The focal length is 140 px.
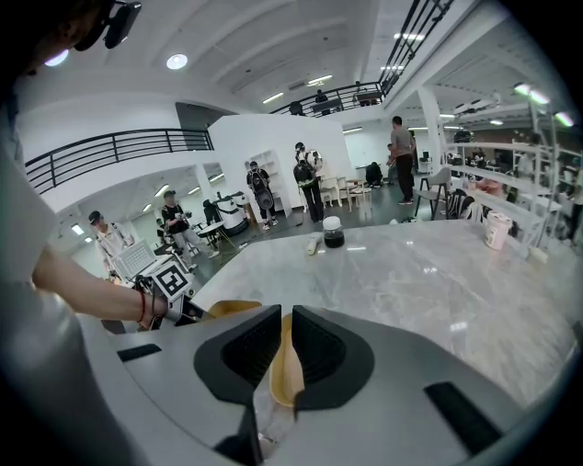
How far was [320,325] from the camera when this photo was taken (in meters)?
0.07

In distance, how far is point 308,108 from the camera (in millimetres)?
4008

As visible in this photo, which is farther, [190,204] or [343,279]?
[190,204]

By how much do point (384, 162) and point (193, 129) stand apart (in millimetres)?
6543

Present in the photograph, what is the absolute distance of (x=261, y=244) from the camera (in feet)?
2.50

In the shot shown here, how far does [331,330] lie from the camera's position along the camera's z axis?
63 mm

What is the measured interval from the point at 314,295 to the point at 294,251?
26.2 cm

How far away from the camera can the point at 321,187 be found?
3416 millimetres

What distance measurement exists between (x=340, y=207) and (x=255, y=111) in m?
5.06

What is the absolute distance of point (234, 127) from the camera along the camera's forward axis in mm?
3407

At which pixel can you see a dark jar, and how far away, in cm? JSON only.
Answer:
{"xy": [334, 233], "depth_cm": 50.4}

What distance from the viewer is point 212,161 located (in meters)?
3.88

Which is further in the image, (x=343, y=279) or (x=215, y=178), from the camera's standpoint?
(x=215, y=178)

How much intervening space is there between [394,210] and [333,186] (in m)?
1.53

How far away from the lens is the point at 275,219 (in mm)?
3622

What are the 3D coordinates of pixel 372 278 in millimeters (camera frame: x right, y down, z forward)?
(216, 120, 329)

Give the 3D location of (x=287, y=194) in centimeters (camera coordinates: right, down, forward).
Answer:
(-11.7, -110.3, 389.7)

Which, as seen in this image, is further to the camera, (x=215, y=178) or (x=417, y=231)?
(x=215, y=178)
